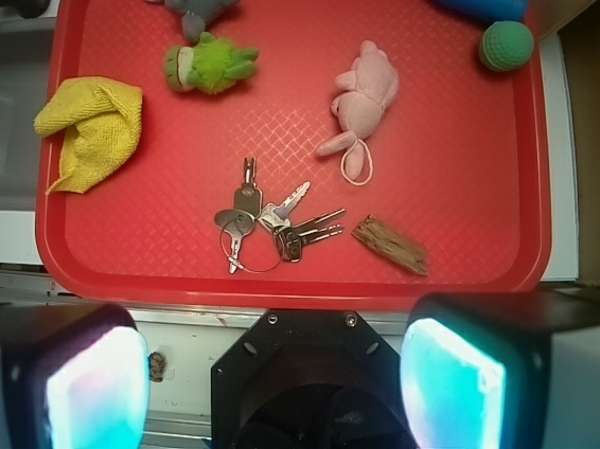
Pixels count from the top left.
Input: How far is the pink plush animal @ (365, 100) located from the crumpled yellow cloth @ (93, 130) (centimetres)?
Output: 21.4
Input: Any idea how wide the green ball @ (506, 45) is (centimetres)?
Output: 4.1
Input: How far from the camera would you say the green plush toy @ (208, 63) is (centimetres)?
Output: 27.2
Input: How far is the silver keys @ (263, 220) from the red tray @ (98, 269) (centimetres)?
Output: 14.8
Input: Estimate how far the green plush toy @ (208, 63) lies from the green ball @ (506, 45) in the physical scene. Use centimetres.
Output: 23.8
